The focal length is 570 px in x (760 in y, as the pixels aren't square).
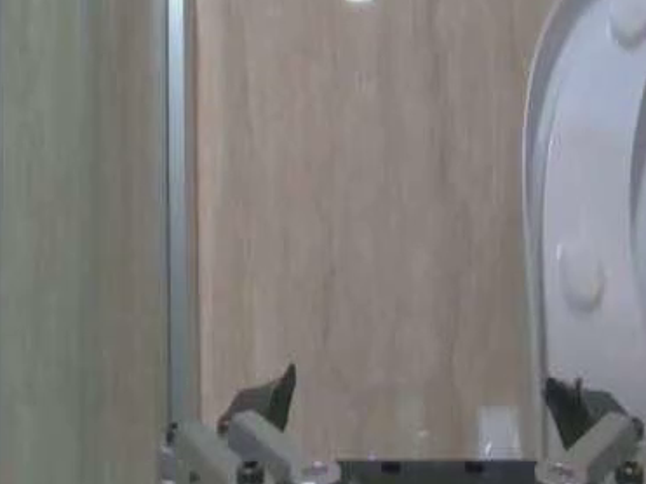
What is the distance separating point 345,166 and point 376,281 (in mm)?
127

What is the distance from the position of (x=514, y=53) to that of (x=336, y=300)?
36.3 centimetres

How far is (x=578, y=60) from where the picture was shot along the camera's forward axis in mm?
503

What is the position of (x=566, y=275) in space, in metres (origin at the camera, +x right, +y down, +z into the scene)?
(0.194, 0.021, 0.428)

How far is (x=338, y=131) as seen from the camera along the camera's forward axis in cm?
78.0

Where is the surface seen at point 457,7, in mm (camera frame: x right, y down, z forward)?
(191, -252, 782)

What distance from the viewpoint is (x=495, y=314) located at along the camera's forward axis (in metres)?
0.729

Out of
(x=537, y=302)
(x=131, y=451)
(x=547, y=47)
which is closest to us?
(x=537, y=302)

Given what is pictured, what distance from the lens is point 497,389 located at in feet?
2.350

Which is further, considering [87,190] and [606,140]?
[87,190]

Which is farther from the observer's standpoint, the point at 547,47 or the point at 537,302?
the point at 547,47

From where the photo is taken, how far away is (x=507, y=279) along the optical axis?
0.734 m

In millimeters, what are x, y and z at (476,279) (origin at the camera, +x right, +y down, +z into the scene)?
(206, 40, 738)

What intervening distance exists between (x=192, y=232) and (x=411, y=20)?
37.5cm

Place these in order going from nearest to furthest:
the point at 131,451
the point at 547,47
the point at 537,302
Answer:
the point at 537,302 → the point at 547,47 → the point at 131,451

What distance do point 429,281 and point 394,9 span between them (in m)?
0.296

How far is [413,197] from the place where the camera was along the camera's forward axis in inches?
29.94

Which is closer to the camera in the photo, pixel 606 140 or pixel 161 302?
pixel 606 140

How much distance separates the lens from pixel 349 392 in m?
0.737

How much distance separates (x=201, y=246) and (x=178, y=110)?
138 millimetres

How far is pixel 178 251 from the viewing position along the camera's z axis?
746mm

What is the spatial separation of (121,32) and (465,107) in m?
0.469

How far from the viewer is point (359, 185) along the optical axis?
76.9 cm
